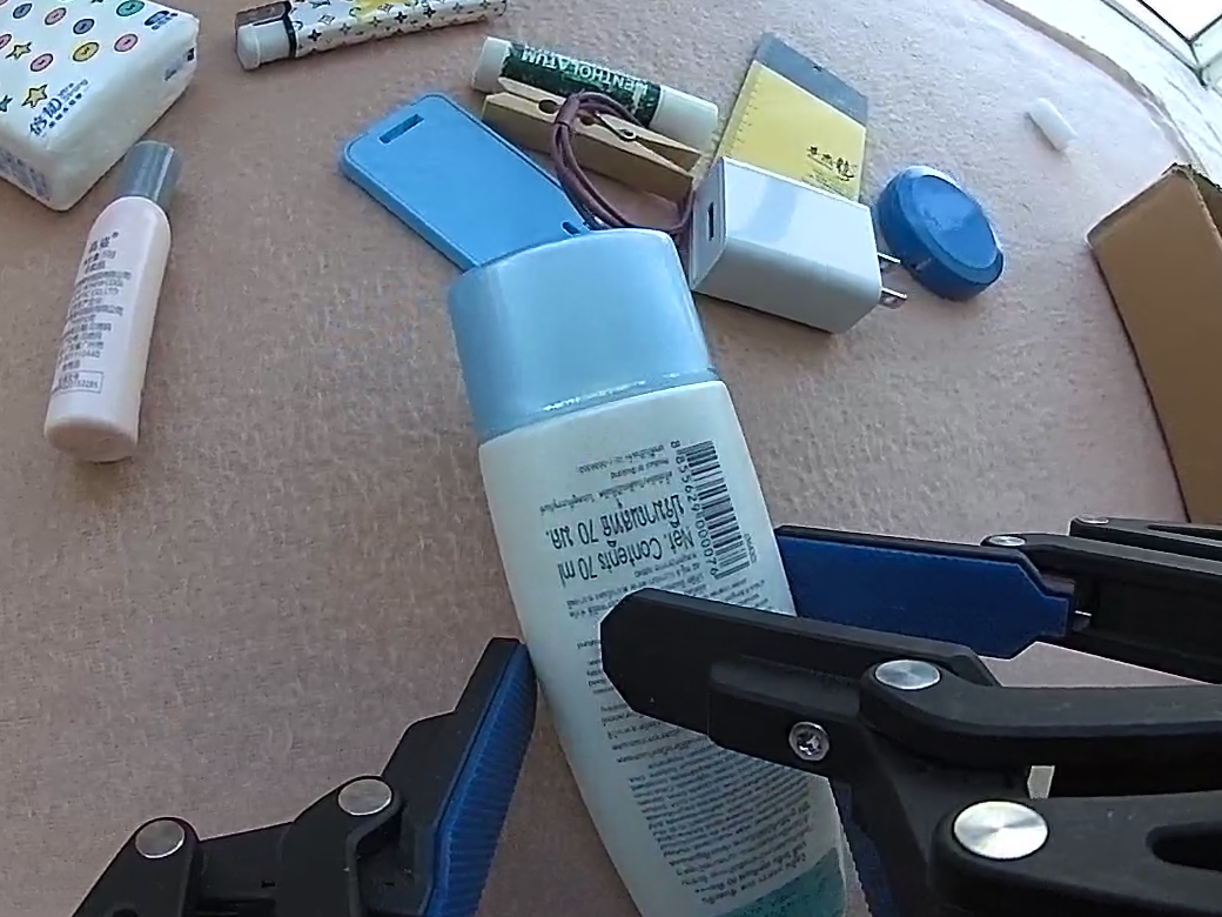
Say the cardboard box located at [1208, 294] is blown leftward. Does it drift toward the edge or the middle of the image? the middle
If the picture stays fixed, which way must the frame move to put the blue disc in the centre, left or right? right
